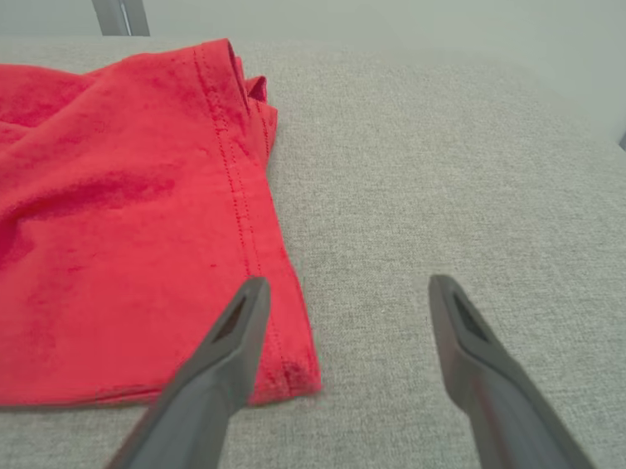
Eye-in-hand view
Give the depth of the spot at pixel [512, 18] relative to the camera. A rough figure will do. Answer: roughly 0.68 m
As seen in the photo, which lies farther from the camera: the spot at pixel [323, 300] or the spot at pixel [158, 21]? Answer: the spot at pixel [158, 21]
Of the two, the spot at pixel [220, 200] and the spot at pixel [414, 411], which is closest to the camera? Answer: the spot at pixel [414, 411]
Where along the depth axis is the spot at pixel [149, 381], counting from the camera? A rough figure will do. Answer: roughly 0.13 m
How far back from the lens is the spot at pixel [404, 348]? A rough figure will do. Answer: roughly 0.16 m
